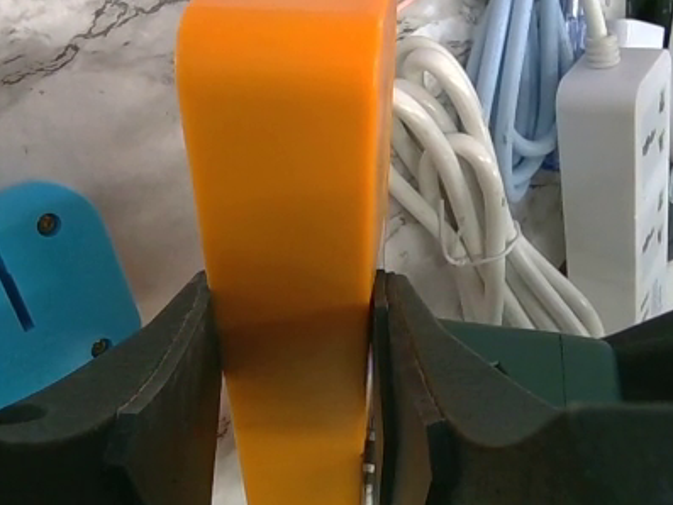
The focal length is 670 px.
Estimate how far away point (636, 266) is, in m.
0.283
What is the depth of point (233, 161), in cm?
10.7
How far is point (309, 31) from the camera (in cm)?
9.8
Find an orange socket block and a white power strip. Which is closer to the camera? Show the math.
Orange socket block: pixel (289, 31), depth ≈ 9.8 cm
White power strip: pixel (612, 110), depth ≈ 25.1 cm
Comparison: 9.8 < 25.1
Closer: orange socket block
